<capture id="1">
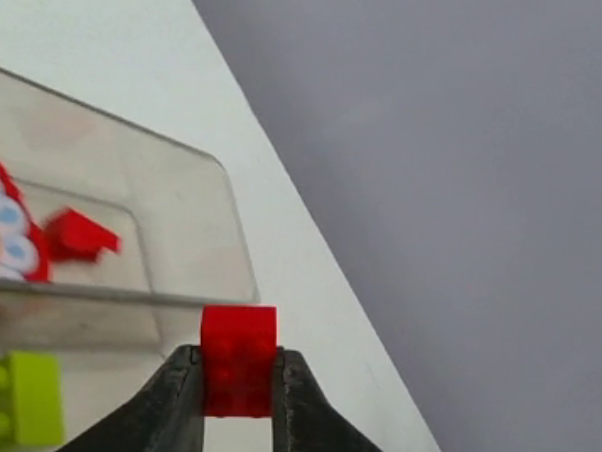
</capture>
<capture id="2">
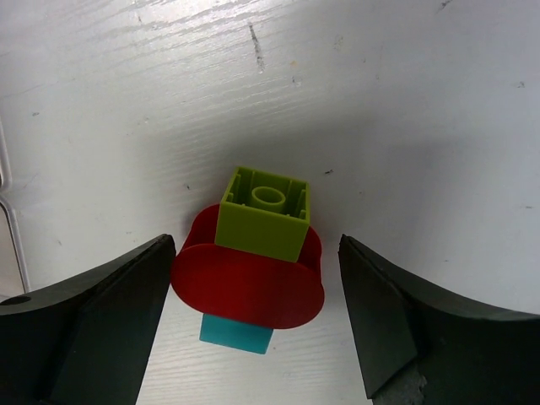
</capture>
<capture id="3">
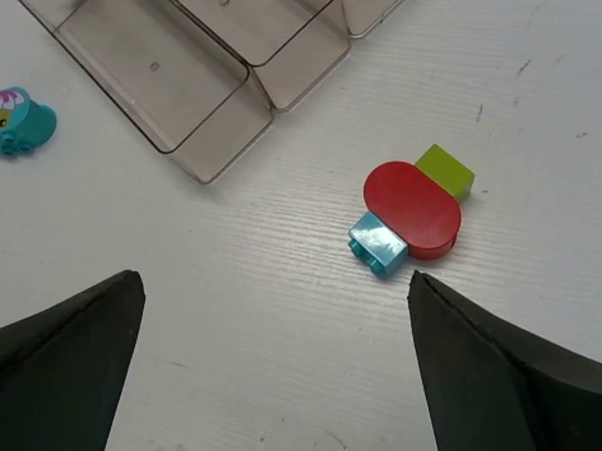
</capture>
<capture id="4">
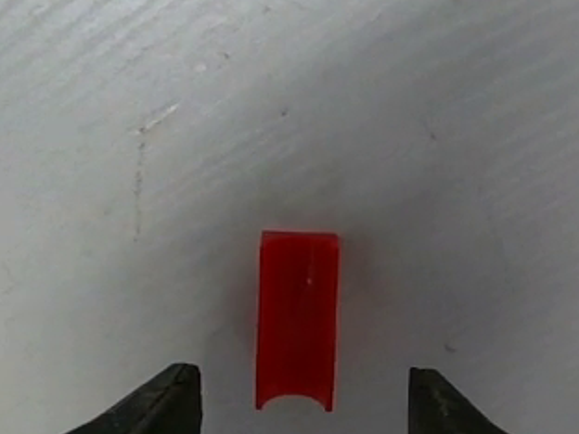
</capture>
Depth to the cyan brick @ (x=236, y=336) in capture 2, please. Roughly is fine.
15 centimetres

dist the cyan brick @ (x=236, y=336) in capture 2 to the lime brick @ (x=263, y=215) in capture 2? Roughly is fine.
7 centimetres

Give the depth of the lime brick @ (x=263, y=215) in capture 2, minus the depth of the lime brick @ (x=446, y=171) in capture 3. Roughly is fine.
-18 centimetres

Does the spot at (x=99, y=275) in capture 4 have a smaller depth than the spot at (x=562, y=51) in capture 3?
Yes

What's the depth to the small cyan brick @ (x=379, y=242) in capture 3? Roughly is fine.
29 centimetres

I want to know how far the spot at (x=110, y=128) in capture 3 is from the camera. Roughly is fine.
40 centimetres

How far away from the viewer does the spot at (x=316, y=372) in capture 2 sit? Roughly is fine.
21 centimetres

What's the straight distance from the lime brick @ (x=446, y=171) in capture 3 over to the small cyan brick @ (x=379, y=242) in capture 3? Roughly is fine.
6 centimetres

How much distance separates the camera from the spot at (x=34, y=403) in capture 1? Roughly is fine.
21 centimetres

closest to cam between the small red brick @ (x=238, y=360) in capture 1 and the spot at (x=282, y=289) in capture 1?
The small red brick @ (x=238, y=360) in capture 1

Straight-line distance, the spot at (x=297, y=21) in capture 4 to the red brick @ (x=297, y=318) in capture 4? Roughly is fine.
6 centimetres

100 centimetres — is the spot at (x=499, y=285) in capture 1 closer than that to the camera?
Yes

